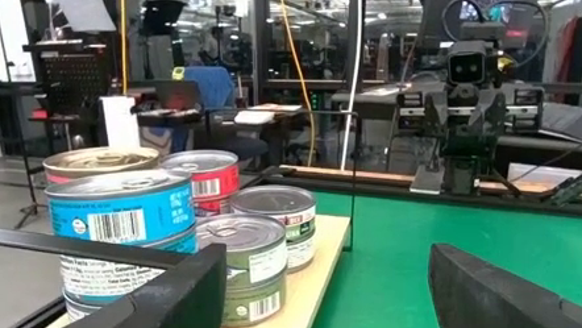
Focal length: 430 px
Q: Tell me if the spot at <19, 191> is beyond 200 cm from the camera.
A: Yes
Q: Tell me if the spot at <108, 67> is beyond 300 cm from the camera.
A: No
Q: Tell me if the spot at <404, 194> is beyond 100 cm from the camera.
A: No
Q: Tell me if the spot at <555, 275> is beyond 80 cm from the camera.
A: No
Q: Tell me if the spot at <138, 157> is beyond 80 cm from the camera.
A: No
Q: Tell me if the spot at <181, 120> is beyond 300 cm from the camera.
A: No
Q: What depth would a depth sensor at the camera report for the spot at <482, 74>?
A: ~55.8 cm
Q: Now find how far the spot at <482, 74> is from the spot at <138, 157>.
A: ~44.1 cm
